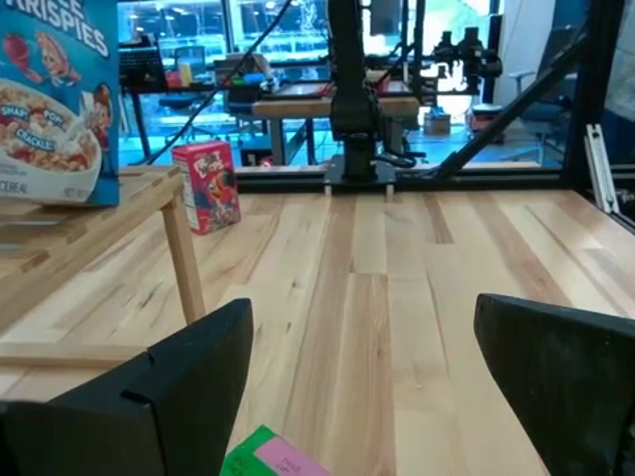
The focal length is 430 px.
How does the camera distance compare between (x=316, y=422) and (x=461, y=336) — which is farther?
(x=461, y=336)

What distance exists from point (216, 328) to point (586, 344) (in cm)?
6.7

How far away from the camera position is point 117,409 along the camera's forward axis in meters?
0.056

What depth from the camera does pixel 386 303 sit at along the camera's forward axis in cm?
43.8

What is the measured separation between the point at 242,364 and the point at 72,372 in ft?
1.132

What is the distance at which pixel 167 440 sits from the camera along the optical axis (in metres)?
0.063

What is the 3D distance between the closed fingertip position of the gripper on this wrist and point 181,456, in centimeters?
5.5

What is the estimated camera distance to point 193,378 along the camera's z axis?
0.071 meters

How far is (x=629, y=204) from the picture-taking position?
0.737 metres

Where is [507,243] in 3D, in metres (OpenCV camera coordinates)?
(0.247, 0.008, 0.553)

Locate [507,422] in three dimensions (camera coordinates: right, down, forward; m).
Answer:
(0.132, 0.129, 0.293)

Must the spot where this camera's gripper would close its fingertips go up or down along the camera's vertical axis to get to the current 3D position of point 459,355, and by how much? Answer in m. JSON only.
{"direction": "down", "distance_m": 0.079}

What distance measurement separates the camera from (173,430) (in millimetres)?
64

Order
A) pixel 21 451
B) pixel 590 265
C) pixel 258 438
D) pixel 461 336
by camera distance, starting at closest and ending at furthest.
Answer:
pixel 21 451
pixel 258 438
pixel 461 336
pixel 590 265

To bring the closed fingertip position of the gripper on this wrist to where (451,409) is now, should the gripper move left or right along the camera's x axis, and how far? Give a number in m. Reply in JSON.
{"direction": "right", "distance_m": 0.086}

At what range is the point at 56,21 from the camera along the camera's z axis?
7.06 inches

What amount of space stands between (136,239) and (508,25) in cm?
476.3

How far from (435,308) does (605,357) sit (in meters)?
0.370

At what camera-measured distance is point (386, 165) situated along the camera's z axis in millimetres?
803

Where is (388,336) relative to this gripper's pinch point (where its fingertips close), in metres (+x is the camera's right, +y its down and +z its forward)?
(0.053, 0.069, 0.278)

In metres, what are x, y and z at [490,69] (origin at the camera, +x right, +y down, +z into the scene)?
(0.799, -0.781, 1.969)

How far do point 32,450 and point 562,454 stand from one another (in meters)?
0.080

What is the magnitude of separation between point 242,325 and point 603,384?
0.069 m

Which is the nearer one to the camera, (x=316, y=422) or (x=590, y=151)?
(x=316, y=422)

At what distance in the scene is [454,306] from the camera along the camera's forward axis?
1.399 ft

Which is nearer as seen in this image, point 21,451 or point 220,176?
point 21,451

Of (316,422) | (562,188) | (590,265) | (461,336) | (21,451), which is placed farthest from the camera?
(562,188)
